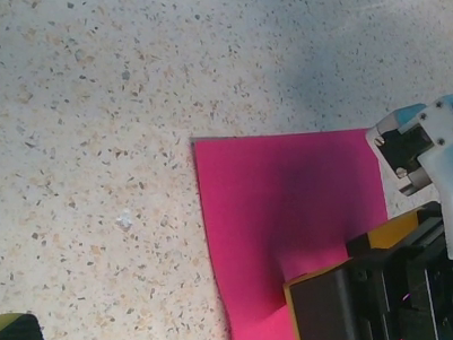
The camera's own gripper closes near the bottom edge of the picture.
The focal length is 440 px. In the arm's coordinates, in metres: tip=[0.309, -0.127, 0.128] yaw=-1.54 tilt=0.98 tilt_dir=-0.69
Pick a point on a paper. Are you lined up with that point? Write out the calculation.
Paper: pixel (272, 209)
Spot straight below the gripper: (48, 300)
Gap right in the image ≈ 0.132 m
Gap up in the image ≈ 0.049 m
Image right, in the arm's axes = (cos(yaw), sin(yaw)) = (cos(-1.54), sin(-1.54)) = (0.031, -1.000)
Image up, in the arm's axes = (-sin(yaw), cos(yaw)) = (1.000, 0.031)
Move = gap right × image right + gap up × image up = 0.132 × (0.031, -1.000) + 0.049 × (1.000, 0.031) = (0.053, -0.130) m
Goal = tip + move = (0.309, -0.127) + (0.053, -0.130) = (0.362, -0.257) m
Length of the move = √(0.053² + (-0.130)²) = 0.140 m
Lined up (within 0.02 m)? 0.140 ≥ 0.02, so no
